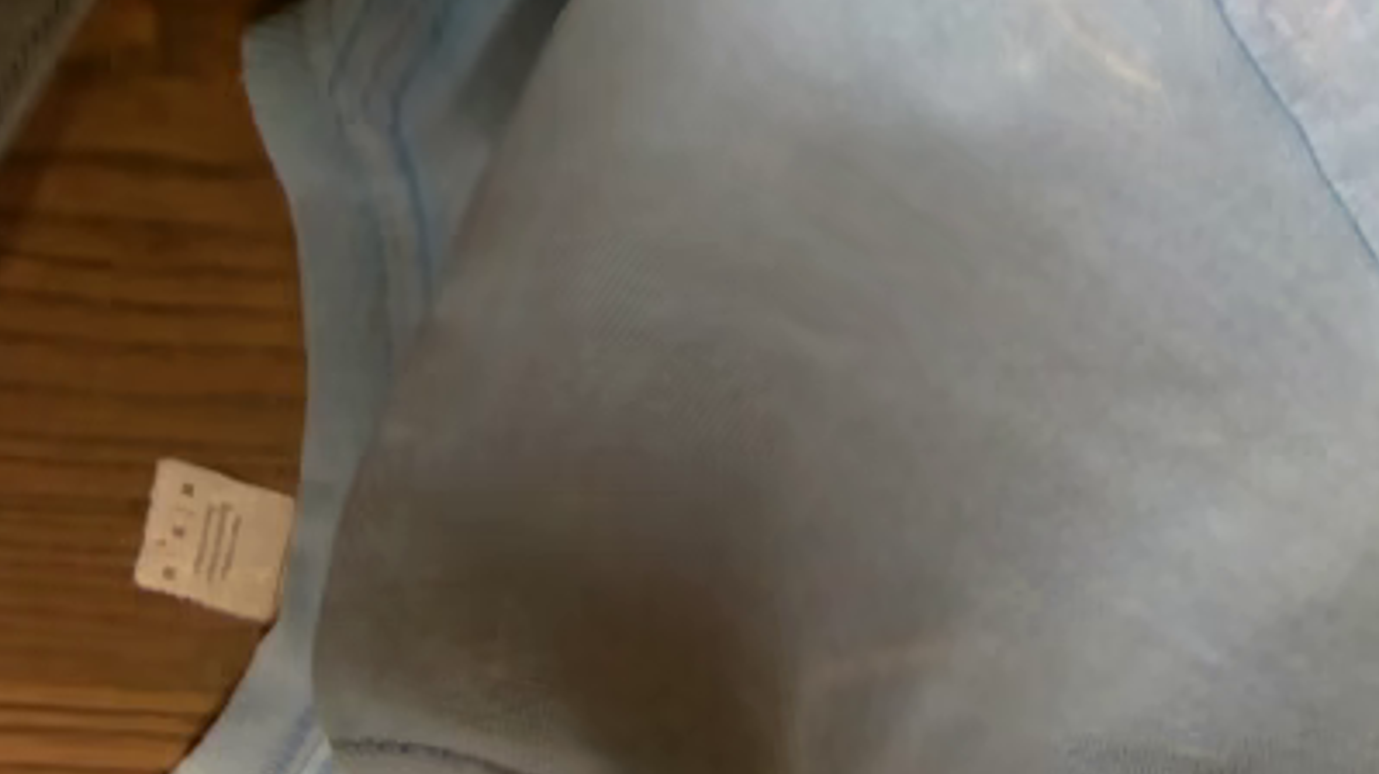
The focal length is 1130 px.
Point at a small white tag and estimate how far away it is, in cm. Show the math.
Location: (216, 523)
Endpoints: (146, 523), (284, 557)
Apparent size = √((284 - 146)² + (557 - 523)²) = 142 px
Real size ≈ 2.4 cm
Distance = focal length × real size / apparent size = 1130 × 2.4 / 142 = 19.1 cm
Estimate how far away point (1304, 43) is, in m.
0.171
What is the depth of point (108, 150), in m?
0.166
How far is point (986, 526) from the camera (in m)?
0.206
